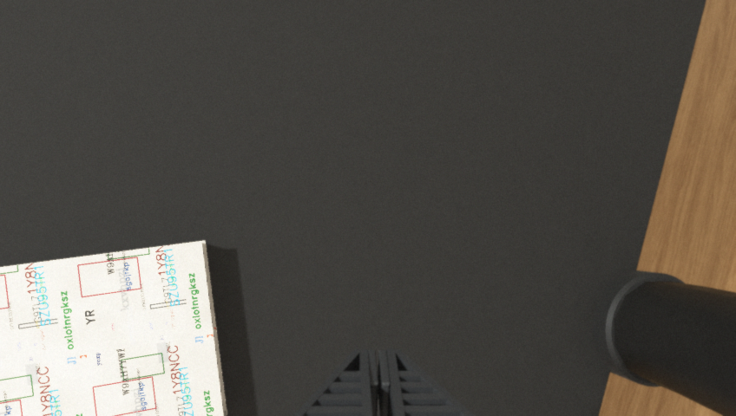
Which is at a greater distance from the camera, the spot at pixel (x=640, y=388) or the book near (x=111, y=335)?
the spot at pixel (x=640, y=388)
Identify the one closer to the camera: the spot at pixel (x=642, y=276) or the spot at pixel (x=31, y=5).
the spot at pixel (x=31, y=5)
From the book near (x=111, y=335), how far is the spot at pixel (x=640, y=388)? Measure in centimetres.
around 129.3 cm
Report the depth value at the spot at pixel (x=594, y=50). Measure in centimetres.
around 46.3 cm
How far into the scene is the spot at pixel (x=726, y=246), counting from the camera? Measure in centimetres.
around 137.3 cm
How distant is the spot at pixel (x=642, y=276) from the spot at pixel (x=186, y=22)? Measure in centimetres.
around 39.5 cm
